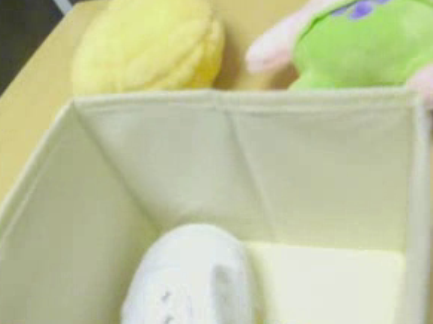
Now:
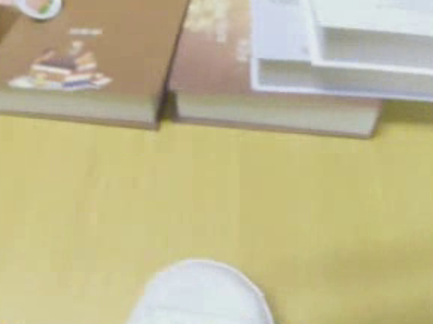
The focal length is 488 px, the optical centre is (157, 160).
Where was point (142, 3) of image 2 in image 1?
out of view
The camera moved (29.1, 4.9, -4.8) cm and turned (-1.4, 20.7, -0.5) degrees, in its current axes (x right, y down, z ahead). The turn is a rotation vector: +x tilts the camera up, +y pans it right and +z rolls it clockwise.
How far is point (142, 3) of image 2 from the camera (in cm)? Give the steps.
Match in image 1: out of view, so can't triangulate
Depth: about 45.5 cm
